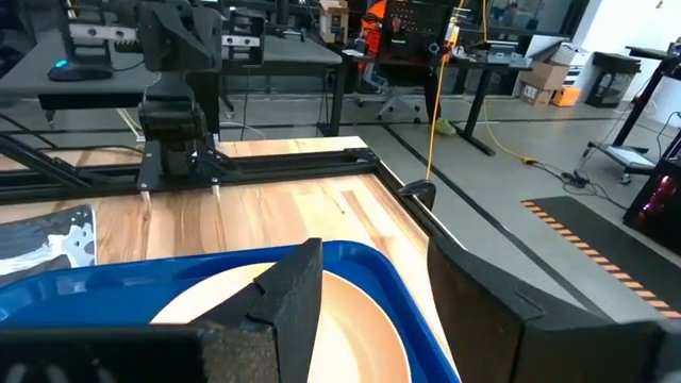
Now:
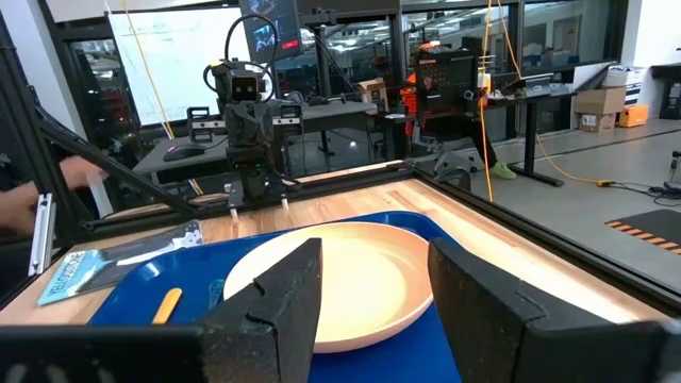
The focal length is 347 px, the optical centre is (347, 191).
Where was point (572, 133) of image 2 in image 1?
[512, 101]
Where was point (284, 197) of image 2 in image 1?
[216, 182]
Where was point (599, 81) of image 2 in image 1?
[549, 55]
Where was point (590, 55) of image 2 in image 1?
[548, 26]
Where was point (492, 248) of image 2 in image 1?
hidden
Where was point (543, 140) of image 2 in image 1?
[486, 103]
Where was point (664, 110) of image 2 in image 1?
[591, 96]
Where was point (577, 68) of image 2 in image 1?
[534, 36]
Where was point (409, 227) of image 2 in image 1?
[366, 267]
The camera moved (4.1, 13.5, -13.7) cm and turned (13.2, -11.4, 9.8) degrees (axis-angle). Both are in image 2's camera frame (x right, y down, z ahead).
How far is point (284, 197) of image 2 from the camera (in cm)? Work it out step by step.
Match in image 1: (216, 182)
Lens distortion: small
Without the rotation = (216, 182) rotated by (-13.2, 11.4, -9.8) degrees = (295, 277)
Disparity in y = 277 − 197 = 80 px
Pixels from centre = 277 − 191 = 86 px
Depth = (focal length × move down − pixels from centre × move ahead) / disparity = (347 × 13.5 − 86 × (-13.7)) / 80 = (4684.5 − (-1178.2)) / 80 = 5862.7 / 80 = 73.3 cm
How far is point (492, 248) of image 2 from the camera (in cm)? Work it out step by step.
Match in image 1: hidden, so can't triangulate
Depth ≈ 47.7 cm
